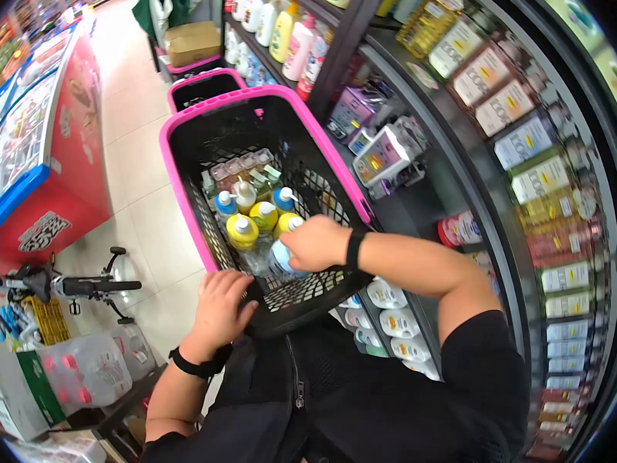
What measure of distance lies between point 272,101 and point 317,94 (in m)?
0.19

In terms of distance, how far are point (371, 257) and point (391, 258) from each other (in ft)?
0.10

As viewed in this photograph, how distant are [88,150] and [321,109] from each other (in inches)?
52.86

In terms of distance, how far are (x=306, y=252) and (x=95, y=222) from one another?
132.5 cm

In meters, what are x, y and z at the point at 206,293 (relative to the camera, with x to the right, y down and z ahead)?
(-0.172, 0.106, 0.370)

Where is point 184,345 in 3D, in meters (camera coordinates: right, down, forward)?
(-0.202, 0.189, 0.319)

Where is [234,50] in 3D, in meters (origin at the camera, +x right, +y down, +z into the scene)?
(-0.361, -0.916, 0.901)

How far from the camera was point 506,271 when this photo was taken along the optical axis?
0.33 m

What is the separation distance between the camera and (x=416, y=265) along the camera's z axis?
11.90 inches

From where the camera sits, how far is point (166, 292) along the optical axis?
1.11 meters

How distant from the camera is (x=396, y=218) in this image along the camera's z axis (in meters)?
0.69

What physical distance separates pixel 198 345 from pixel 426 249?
380 millimetres

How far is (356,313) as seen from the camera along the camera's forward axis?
121.2 cm

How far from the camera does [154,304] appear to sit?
1.09 m

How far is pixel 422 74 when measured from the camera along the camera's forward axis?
1.149ft

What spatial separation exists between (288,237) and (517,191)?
0.47 m

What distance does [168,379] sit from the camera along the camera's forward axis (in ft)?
0.93

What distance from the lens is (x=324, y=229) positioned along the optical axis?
37.9 cm
